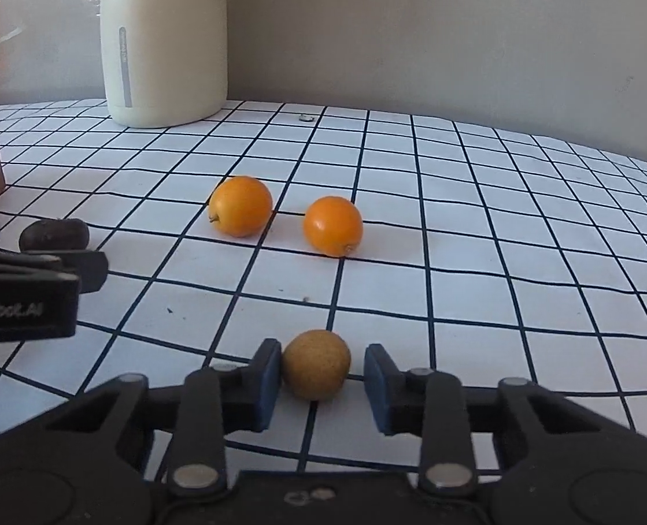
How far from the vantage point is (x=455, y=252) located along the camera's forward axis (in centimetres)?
24.6

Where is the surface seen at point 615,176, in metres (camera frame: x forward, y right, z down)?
(0.370, 0.306, -0.088)

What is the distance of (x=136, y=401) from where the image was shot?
0.257 feet

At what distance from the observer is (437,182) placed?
31.8cm

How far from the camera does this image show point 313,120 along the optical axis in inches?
16.30

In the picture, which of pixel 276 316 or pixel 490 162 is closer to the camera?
pixel 276 316

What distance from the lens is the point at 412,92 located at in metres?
0.455

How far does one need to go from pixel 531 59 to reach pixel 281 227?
36.5 cm

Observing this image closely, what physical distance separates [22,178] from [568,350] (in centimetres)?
41.5

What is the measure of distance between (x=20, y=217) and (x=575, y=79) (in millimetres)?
564

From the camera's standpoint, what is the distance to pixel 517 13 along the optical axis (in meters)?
0.382

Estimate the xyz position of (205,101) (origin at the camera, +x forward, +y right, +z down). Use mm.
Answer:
(395, -117, -159)

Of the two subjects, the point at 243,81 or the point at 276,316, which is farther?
the point at 243,81

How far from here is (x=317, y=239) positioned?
226mm

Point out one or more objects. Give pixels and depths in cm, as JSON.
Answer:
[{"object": "small tan round fruit", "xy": [315, 365], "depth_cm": 13.3}]

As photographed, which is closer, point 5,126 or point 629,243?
point 629,243

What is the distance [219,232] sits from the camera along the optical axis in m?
0.250

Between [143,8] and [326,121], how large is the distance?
0.213m
